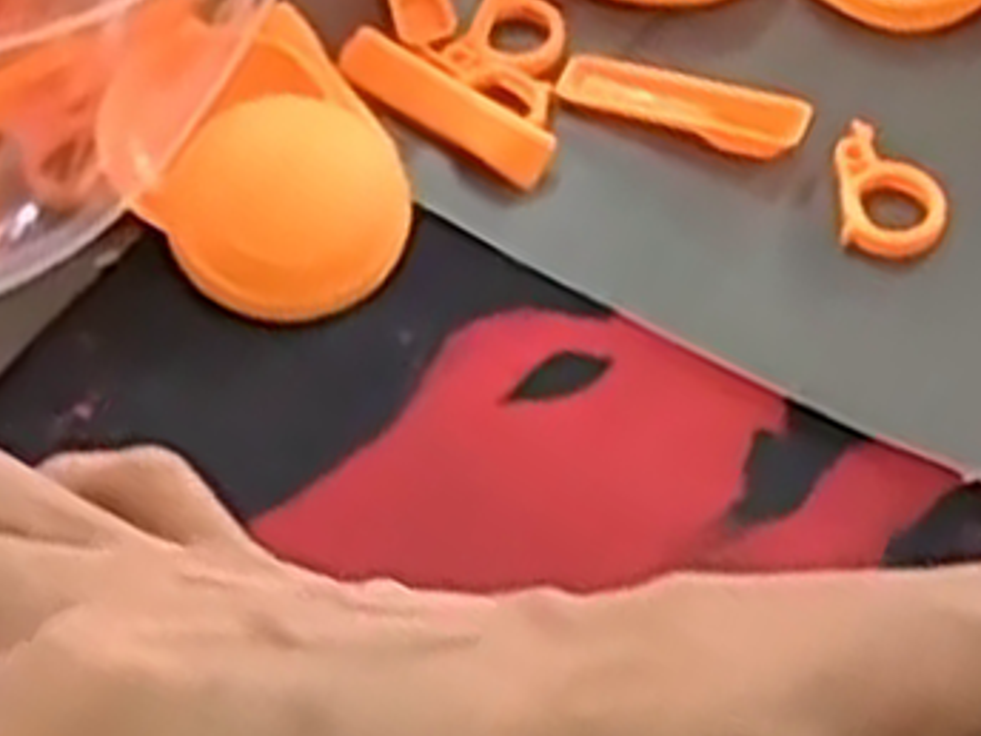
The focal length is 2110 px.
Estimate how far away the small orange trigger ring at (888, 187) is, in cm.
50.2
